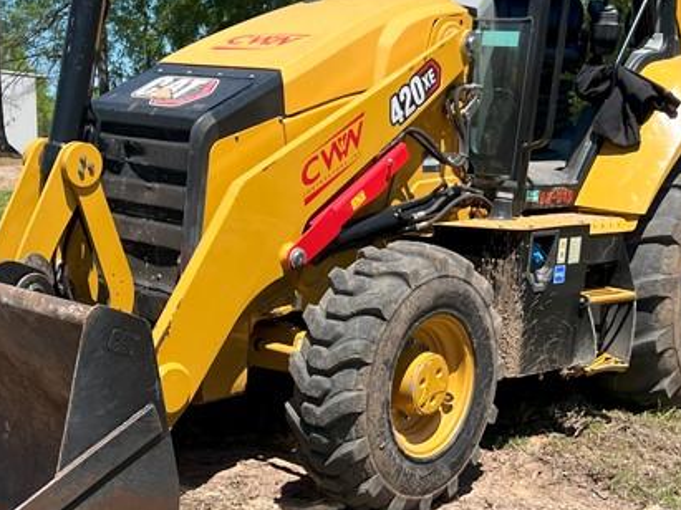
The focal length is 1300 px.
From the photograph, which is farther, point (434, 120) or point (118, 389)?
point (434, 120)

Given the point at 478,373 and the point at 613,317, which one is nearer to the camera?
the point at 478,373

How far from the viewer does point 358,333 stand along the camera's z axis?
461 centimetres

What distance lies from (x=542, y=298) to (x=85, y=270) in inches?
79.0

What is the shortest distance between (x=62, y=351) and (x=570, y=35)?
11.7 feet

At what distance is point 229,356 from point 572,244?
1.77 meters

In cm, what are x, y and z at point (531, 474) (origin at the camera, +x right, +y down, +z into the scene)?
(80, 93, 562)

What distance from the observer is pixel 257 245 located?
4.81 meters

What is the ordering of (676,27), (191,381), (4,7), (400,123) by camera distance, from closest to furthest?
(191,381)
(400,123)
(676,27)
(4,7)

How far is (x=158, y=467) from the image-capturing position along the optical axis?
383cm

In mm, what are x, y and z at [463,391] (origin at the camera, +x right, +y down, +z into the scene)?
(478, 534, 5177)

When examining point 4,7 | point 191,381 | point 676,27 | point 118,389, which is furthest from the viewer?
point 4,7

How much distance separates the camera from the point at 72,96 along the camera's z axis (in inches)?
197

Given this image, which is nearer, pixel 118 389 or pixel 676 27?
pixel 118 389

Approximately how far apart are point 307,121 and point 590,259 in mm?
1681

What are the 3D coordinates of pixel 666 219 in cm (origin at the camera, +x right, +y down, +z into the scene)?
(155, -17, 629)

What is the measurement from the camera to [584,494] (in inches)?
214

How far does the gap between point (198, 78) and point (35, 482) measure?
1.75 meters

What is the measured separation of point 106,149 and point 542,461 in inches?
91.3

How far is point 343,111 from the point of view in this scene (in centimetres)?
513

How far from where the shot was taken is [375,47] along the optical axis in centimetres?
532

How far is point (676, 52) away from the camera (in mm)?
6770

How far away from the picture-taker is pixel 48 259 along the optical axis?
190 inches
